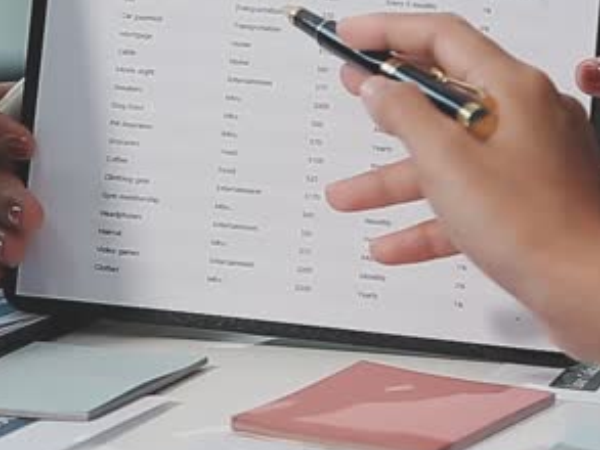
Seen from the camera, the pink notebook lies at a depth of 110.0 centimeters.
